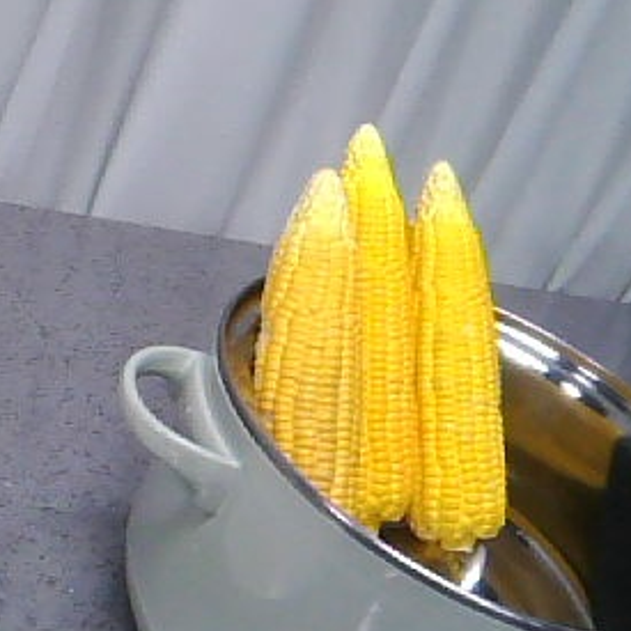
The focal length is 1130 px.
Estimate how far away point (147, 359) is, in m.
0.440
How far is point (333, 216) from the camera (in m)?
0.478
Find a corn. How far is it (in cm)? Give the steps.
Position in the image: (457, 510)
Edges: (457, 180), (457, 549)
Size in pixels = 549 - 180 = 369 px
Actual size ≈ 17.4 cm
Distance = focal length · actual size / size in pixels = 1130 · 17.4 / 369 = 53.3 cm
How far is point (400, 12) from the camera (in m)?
0.828
